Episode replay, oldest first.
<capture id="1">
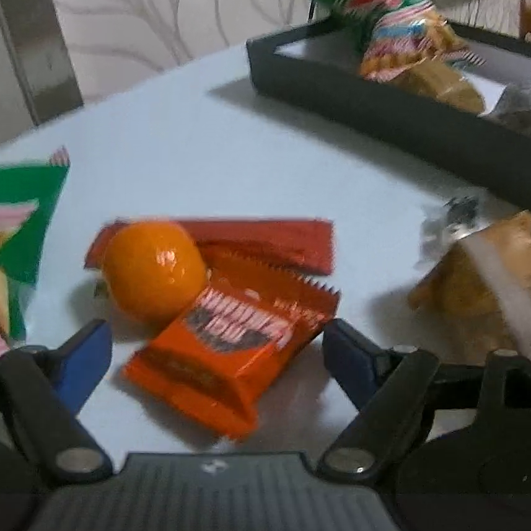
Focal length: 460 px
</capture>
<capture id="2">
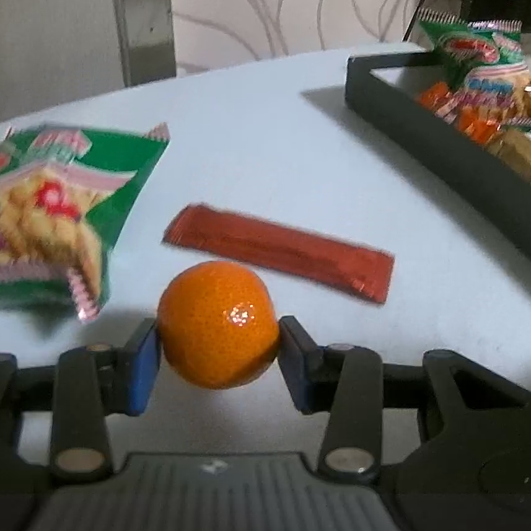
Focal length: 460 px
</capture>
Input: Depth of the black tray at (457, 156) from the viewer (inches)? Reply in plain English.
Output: The estimated depth of the black tray at (457, 156) from the camera is 10.4in.
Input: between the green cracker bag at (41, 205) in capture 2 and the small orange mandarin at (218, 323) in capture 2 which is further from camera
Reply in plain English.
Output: Given the green cracker bag at (41, 205) in capture 2 and the small orange mandarin at (218, 323) in capture 2, the farther one from the lens is the green cracker bag.
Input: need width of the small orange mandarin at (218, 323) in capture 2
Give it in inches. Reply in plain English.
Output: The small orange mandarin at (218, 323) in capture 2 is approximately 1.4in in width.
